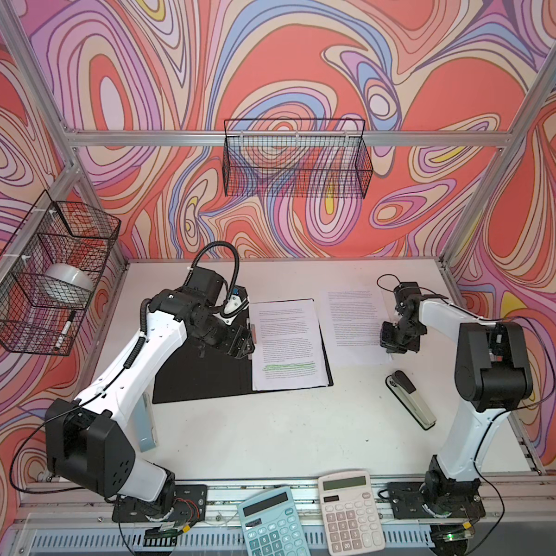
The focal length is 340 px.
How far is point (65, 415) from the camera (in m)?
0.413
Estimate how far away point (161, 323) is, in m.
0.532
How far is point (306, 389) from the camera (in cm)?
91.6
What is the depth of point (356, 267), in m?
1.215
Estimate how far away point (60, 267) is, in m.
0.754
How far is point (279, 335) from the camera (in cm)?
103.2
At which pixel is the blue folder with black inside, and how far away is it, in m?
(289, 350), 0.996 m
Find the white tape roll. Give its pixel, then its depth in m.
(68, 272), 0.754 m
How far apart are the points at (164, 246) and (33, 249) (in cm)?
49.5
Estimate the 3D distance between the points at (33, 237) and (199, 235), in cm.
53.0
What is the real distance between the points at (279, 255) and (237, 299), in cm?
56.9
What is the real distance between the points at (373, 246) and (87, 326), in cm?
99.7
